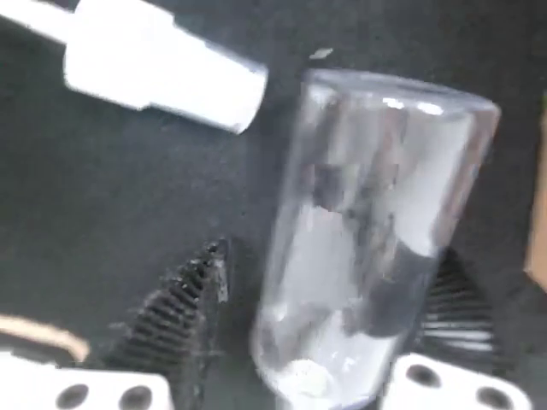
Question: dist pixel (168,131) to pixel (61,160) (millimeters)? Number only.
Answer: 33

Question: What's the depth of pixel (240,84) in this frame (millimeters)? Number only.
Answer: 104

Question: Work out how far pixel (240,84) is from pixel (513,96). Use millimeters. Number only.
Answer: 76

Question: distance from camera to pixel (513,96) (millimeters)? Number only.
Answer: 109

